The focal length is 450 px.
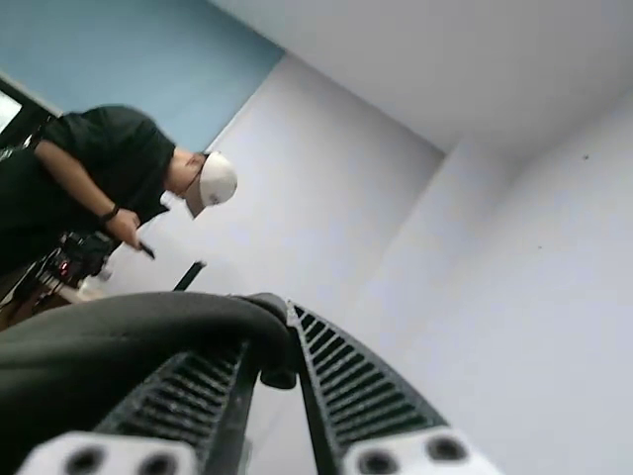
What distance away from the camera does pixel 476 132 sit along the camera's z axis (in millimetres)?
2203

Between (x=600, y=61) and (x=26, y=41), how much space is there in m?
2.571

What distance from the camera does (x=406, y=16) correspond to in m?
1.911

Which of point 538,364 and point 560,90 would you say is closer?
point 538,364

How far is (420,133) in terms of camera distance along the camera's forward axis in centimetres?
241.6

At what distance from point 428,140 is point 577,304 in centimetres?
142.1

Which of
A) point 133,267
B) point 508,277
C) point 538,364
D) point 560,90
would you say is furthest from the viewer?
point 133,267

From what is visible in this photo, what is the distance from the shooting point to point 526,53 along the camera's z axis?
1.757m

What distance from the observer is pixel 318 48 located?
233.9 centimetres

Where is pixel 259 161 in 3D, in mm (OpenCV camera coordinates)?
(-268, -359, 2289)

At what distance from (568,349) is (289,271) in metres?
1.278

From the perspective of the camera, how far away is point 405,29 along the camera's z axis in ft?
6.449

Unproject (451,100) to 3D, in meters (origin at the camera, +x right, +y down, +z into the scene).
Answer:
(0.659, -0.623, 2.132)

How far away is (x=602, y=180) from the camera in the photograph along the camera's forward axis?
1.458m

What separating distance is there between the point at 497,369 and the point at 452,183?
1094mm

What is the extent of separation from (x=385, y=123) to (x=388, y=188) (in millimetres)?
381

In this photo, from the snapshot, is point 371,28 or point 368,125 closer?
point 371,28

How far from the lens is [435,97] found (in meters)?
2.163

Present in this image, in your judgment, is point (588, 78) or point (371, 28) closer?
point (588, 78)

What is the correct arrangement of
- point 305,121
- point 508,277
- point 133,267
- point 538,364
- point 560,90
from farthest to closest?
1. point 305,121
2. point 133,267
3. point 560,90
4. point 508,277
5. point 538,364

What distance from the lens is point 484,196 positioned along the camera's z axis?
2.133 m

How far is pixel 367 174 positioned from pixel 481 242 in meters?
0.693

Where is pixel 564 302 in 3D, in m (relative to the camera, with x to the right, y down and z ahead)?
(0.688, 0.192, 1.233)
